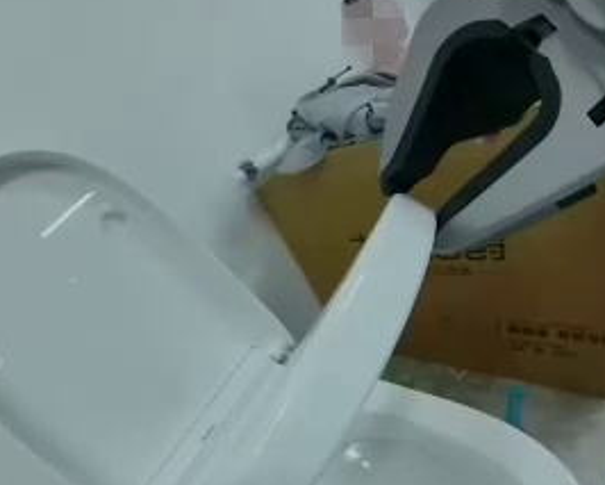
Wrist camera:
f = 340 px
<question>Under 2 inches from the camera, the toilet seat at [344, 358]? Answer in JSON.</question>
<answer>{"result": false}</answer>
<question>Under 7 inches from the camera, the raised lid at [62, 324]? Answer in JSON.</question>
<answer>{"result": false}</answer>
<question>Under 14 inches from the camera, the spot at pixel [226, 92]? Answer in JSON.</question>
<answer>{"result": false}</answer>
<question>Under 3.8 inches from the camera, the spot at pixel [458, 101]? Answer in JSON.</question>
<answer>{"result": false}</answer>
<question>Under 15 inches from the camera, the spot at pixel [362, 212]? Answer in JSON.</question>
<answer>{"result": false}</answer>
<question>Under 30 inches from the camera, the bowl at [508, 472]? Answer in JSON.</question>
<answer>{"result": true}</answer>
